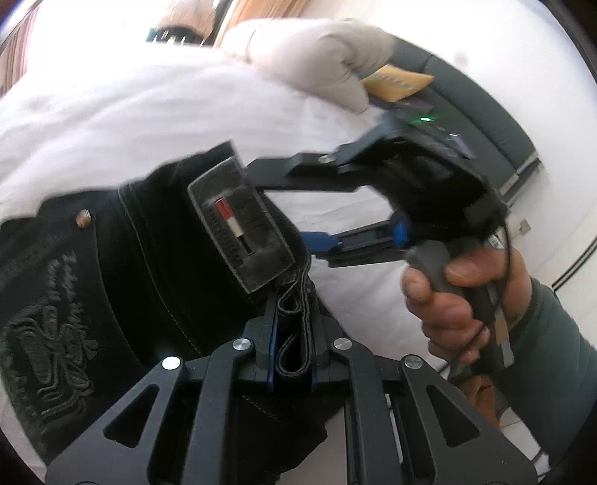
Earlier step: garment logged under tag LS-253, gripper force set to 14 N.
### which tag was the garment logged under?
LS-253

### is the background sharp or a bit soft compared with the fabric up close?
a bit soft

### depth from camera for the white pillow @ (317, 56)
0.713 m

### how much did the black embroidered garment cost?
Can't tell the price from a photo.

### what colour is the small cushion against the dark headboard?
yellow

